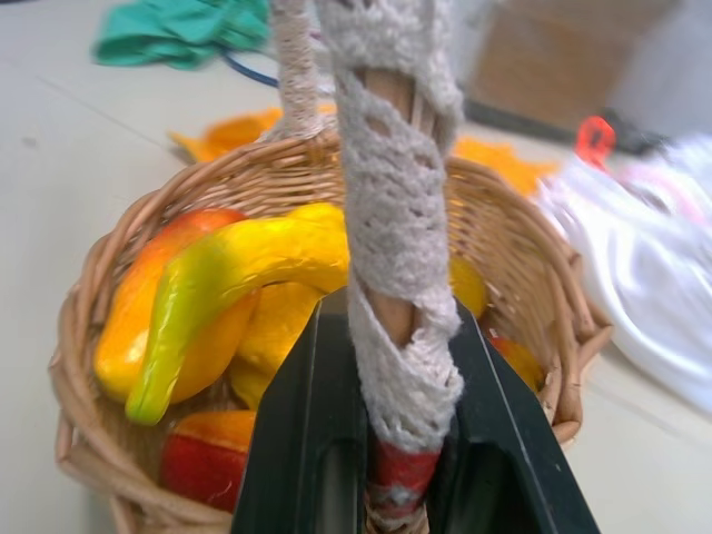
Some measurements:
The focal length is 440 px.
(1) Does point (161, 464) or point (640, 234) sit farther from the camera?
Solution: point (640, 234)
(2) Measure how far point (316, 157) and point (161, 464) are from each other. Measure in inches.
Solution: 6.1
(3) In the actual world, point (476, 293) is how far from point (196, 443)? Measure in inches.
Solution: 5.7
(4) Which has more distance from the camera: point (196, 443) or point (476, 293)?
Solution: point (476, 293)
